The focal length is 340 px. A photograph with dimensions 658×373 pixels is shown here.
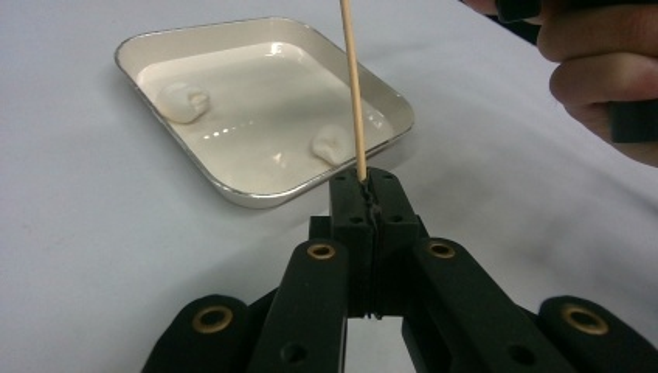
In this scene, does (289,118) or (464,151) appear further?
(464,151)

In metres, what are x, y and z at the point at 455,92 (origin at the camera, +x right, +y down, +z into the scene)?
(0.115, -0.086, 0.306)

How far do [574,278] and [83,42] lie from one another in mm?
347

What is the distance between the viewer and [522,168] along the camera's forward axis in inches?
10.06

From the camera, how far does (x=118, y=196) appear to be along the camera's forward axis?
159 mm

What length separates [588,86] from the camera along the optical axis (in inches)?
4.85

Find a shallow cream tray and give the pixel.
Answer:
(256, 193)

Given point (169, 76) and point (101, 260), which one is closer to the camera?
point (101, 260)

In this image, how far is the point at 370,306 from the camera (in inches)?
3.22

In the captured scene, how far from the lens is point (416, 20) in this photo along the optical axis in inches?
15.46

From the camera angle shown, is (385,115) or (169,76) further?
(385,115)

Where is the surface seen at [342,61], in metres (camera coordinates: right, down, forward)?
(0.010, -0.097, 0.261)

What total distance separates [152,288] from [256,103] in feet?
0.436

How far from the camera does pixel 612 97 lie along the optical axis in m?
0.120

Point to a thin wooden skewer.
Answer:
(353, 94)

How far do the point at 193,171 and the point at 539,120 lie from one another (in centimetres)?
30.4

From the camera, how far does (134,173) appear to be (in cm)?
16.9

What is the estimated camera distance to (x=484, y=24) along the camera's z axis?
0.443m

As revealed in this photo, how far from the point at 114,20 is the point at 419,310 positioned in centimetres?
29.3
